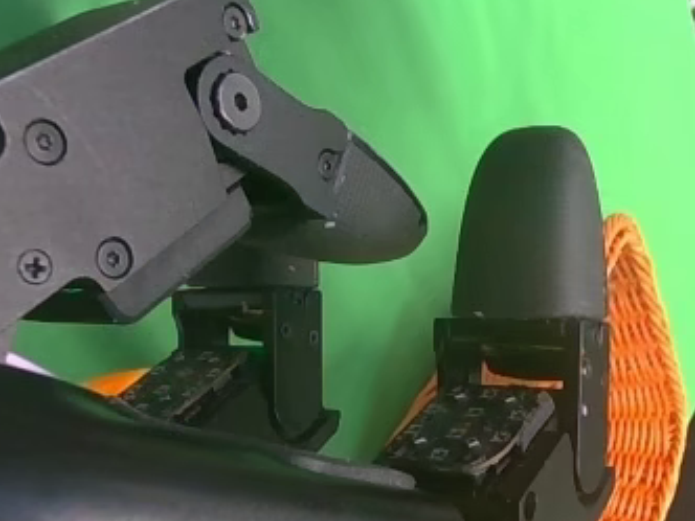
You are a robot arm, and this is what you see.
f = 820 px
Operator: the depth at the point at (195,233)?
Robot: Looks like 119 mm.
Operator: Which is nearest the camera out of the point at (82,128) and the point at (631,193)?
Robot: The closer one is the point at (82,128).
Operator: I want to know how far the point at (639,149) is from the camera.
Robot: About 656 mm.
Operator: Estimate the camera's range to the point at (660,218).
Robot: Roughly 686 mm.
Operator: Please tell me the depth of the point at (398,344) as seen from the camera.
Robot: Maybe 403 mm.
